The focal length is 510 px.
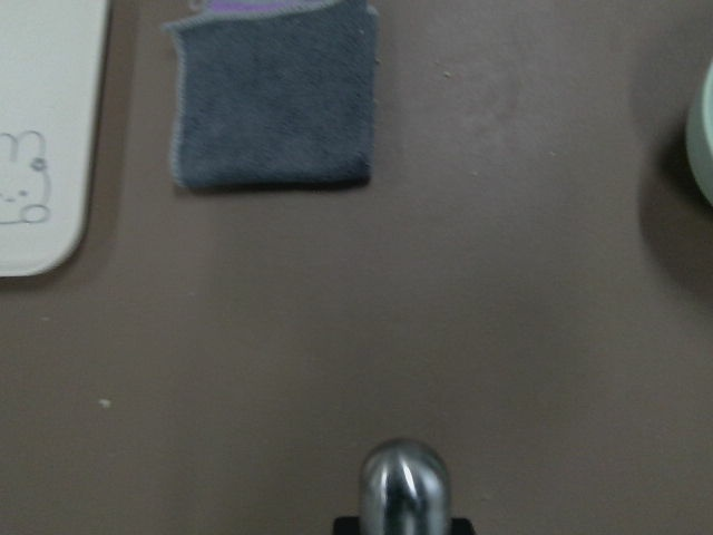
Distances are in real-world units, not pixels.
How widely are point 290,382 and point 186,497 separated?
0.279ft

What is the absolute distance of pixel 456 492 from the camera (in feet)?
0.90

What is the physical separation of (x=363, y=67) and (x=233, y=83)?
0.08m

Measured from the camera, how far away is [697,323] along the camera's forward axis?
27.9 cm

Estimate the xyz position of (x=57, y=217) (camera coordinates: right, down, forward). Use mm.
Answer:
(-190, -30, 325)

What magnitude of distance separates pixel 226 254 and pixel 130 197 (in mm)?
75

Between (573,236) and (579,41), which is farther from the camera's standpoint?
(579,41)

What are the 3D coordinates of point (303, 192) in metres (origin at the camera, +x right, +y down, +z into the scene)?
(-0.033, -0.045, 0.315)

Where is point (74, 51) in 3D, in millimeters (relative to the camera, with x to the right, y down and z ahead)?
(-192, -145, 347)

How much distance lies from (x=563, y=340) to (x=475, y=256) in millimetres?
66

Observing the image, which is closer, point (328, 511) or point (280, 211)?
point (328, 511)

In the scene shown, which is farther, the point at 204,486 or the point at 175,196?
the point at 175,196

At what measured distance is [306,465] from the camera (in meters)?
0.28

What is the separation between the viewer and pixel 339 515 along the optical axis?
0.911 feet

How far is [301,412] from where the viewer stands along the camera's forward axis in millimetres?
290

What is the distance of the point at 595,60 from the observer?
12.29 inches

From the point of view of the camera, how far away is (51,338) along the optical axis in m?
0.31

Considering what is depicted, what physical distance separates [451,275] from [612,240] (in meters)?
0.09

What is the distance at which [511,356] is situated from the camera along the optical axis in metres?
0.28

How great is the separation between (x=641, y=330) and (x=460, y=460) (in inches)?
4.78

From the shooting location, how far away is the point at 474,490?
273 mm
